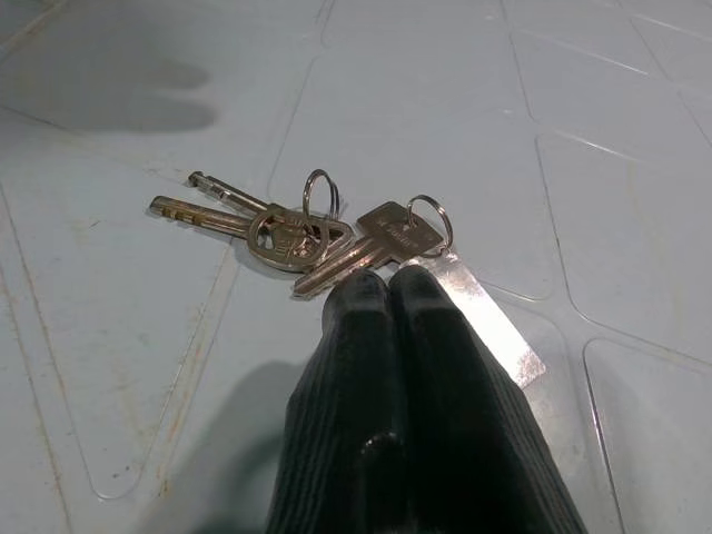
Compare the depth of the spot at pixel (x=165, y=107) and the spot at pixel (x=249, y=234); which is closer to the camera? Use a full sentence.
Between the spot at pixel (x=249, y=234) and the spot at pixel (x=165, y=107), the nearer to the camera turns out to be the spot at pixel (x=249, y=234).
How much distance separates the camera from the spot at pixel (x=353, y=201), in centimeters? Use a full sentence.
In this image, the depth of the spot at pixel (x=353, y=201) is roughly 16.0 centimetres.
Depth to the spot at pixel (x=485, y=290), please. [centimeters] Use a full sentence.
By my estimate, the spot at pixel (x=485, y=290) is 14.8 centimetres from the camera.
Need to know if the spot at pixel (x=47, y=61) is further from the camera than the spot at pixel (x=218, y=470). (yes/no)
yes
Give me the range from the camera to the spot at pixel (x=108, y=408). [centimeters] Use a full sentence.
The z-distance from the camera to the spot at pixel (x=108, y=408) is 10.4 centimetres.
Roughly how far is the spot at pixel (x=249, y=234) from the spot at pixel (x=218, y=470) in the actual scene, in centimeters? Use a full sentence.
The straight-line distance between the spot at pixel (x=249, y=234) and the spot at pixel (x=218, y=470) is 6.6 centimetres.
Now find how far the spot at pixel (x=165, y=107) is from the spot at pixel (x=485, y=290). [centimeters] Use a full sentence.
Taking depth into account, the spot at pixel (x=485, y=290) and the spot at pixel (x=165, y=107) are 13.2 centimetres apart.
